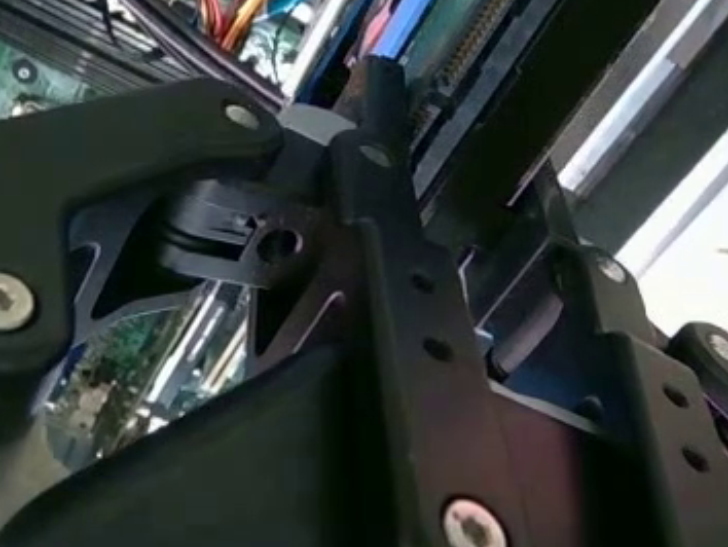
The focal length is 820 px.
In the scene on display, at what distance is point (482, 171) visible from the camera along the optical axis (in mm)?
134

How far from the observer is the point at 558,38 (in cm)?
12.3

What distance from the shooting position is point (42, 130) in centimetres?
8.9

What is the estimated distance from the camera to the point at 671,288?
453 mm

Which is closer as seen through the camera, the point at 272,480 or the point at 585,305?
the point at 272,480

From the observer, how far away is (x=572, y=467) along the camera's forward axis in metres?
0.088

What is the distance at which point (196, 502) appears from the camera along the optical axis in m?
0.067

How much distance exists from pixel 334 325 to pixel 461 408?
0.020 meters

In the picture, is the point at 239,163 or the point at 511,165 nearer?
the point at 239,163

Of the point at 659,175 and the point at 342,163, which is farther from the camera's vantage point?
the point at 659,175

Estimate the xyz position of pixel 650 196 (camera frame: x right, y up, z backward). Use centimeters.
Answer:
(7.8, 2.1, -21.9)

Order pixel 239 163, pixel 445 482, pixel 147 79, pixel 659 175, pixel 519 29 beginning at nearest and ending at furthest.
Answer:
pixel 445 482, pixel 239 163, pixel 519 29, pixel 659 175, pixel 147 79

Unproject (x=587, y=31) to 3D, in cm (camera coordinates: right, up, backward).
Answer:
(3.5, 3.7, -12.2)

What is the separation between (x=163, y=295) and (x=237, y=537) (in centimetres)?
4.9

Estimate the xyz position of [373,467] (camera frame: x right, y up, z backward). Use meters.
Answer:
(0.001, -0.017, -0.073)

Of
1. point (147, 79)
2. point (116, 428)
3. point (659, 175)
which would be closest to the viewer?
point (659, 175)

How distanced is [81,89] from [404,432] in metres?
0.347

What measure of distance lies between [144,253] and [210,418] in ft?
0.125

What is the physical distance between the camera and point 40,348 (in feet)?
0.223

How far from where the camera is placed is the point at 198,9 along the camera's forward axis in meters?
0.291

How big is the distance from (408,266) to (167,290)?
0.034 metres

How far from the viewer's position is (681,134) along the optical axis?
0.681 feet

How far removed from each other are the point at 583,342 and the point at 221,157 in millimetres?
54
